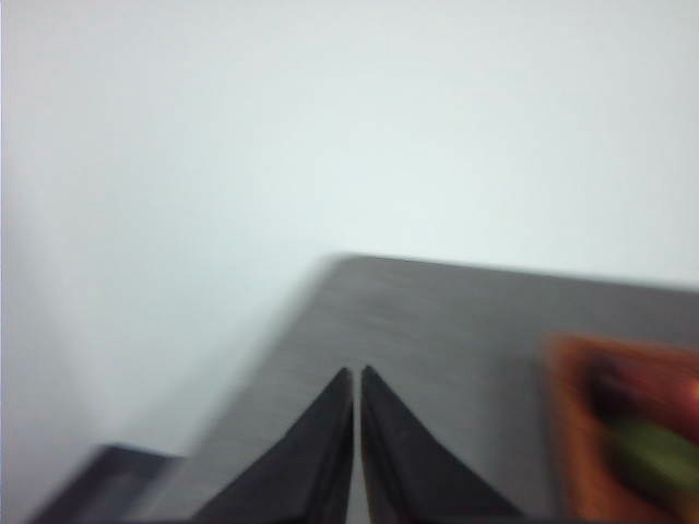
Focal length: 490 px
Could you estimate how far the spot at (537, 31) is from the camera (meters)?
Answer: 0.657 m.
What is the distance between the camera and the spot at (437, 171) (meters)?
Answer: 0.785 m.
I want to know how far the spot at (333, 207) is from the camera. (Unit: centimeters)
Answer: 85.4 cm.
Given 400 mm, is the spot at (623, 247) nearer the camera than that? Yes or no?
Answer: No.
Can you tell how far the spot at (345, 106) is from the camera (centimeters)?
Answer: 75.9 cm.
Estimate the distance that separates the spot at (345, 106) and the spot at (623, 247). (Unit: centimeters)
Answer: 48.3 cm.
